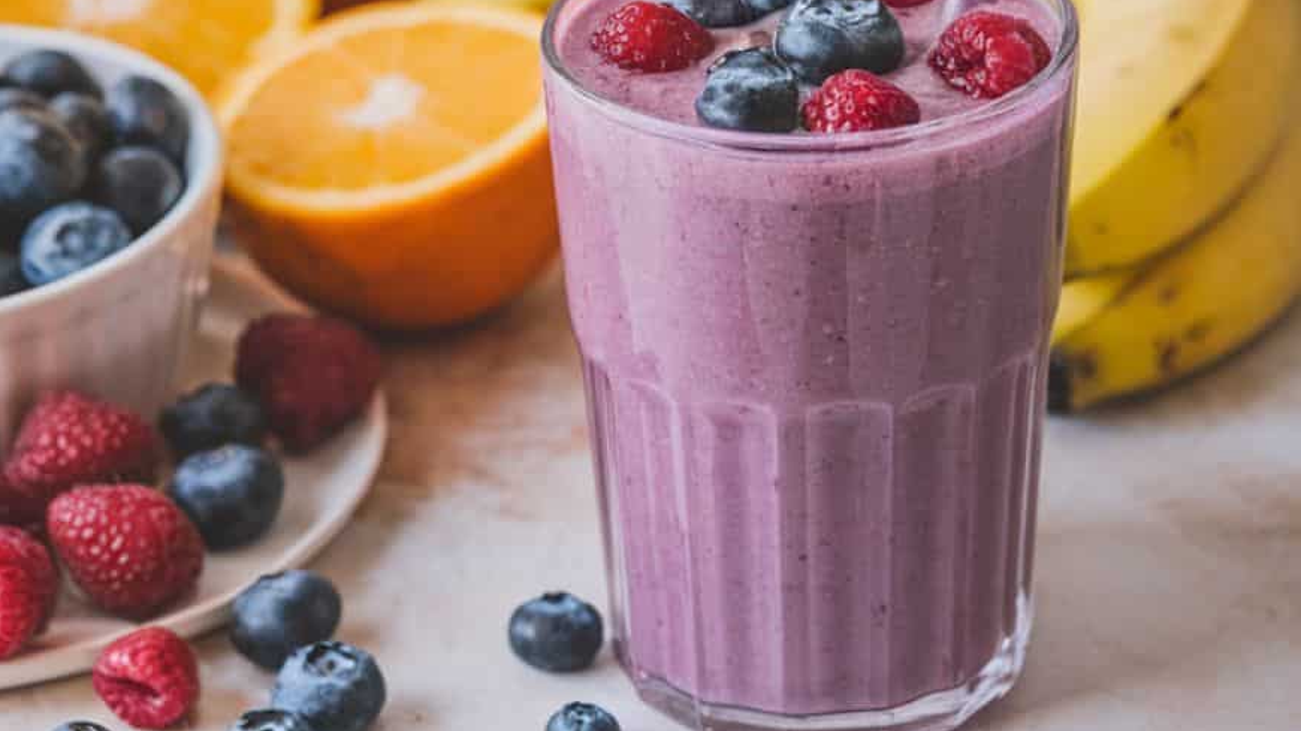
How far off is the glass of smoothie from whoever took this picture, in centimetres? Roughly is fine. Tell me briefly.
Around 53 cm.
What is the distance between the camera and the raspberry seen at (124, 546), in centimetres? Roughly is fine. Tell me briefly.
Depth: 58 cm.
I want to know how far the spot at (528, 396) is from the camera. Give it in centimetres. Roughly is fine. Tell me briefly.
66 cm.
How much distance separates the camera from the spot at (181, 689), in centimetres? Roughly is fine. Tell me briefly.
Its depth is about 56 cm.
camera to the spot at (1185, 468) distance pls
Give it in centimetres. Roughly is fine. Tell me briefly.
The spot at (1185, 468) sits about 62 cm away.
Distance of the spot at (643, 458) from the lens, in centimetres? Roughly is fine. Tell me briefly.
Roughly 56 cm.
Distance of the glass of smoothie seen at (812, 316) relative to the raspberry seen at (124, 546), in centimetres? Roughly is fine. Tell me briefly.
The distance is about 12 cm.
